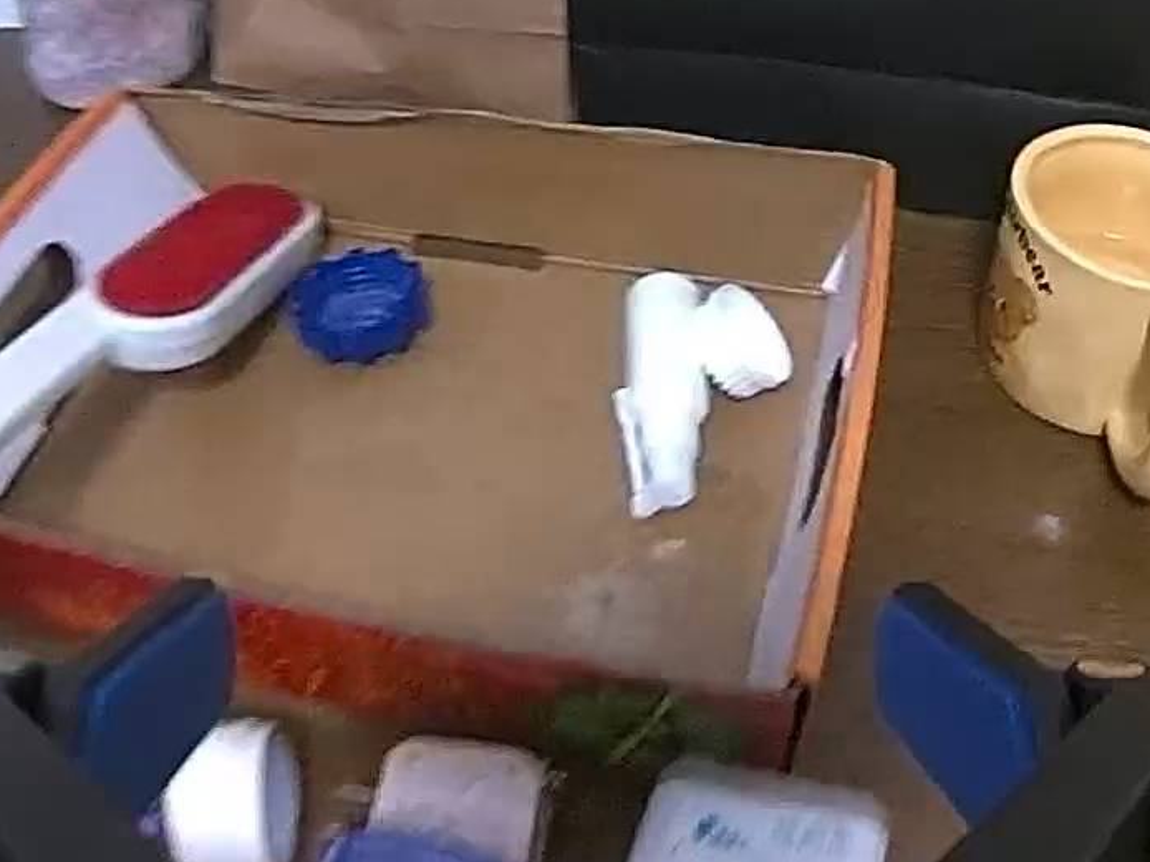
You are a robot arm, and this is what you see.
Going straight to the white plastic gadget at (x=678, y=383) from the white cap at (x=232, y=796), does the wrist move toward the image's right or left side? right
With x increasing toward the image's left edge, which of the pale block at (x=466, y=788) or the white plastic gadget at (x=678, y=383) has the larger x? the pale block
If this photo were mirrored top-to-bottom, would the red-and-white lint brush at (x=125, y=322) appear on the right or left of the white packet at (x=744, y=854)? left
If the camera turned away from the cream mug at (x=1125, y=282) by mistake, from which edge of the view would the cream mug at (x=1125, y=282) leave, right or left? right
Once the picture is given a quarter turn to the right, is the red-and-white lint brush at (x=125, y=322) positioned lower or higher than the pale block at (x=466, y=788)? higher
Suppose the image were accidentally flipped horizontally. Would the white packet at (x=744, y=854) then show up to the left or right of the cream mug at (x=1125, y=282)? right
